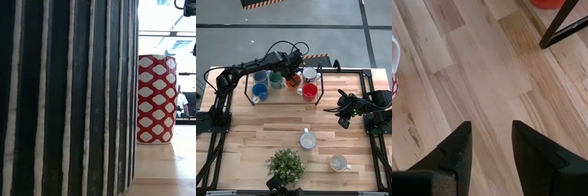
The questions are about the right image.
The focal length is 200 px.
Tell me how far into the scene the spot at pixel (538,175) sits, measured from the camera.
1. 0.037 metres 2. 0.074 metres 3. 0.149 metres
2.
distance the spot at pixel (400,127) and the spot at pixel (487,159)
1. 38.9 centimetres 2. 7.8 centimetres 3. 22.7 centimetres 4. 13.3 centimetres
4.
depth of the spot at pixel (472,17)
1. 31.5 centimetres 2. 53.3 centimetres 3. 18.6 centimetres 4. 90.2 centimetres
1.
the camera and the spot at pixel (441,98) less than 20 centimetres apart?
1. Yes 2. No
2.
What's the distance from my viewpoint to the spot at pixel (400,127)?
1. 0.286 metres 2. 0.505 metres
1.
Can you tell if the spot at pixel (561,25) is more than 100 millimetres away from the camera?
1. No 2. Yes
2.
